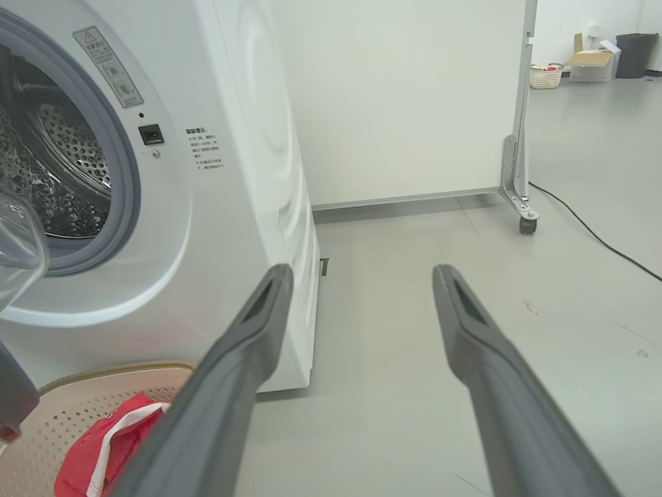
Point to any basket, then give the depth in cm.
47,435, 53 centimeters
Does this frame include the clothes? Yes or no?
Yes
